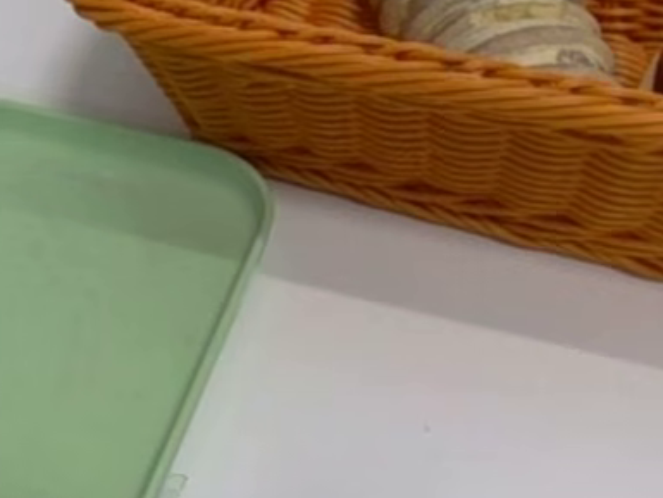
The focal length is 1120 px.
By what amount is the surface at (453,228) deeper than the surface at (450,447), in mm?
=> ~69 millimeters
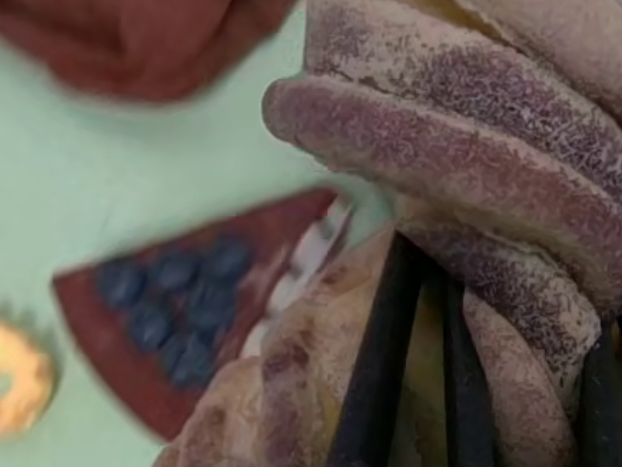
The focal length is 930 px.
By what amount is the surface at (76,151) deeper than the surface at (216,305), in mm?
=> ~82 millimeters
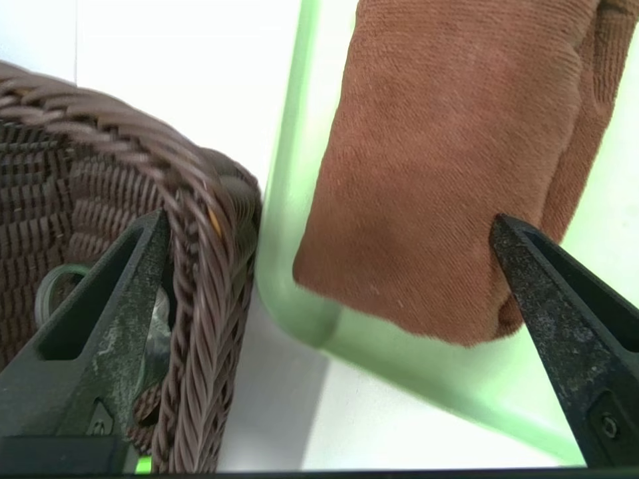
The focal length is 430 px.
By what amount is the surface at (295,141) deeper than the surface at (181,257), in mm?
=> ~76 millimeters
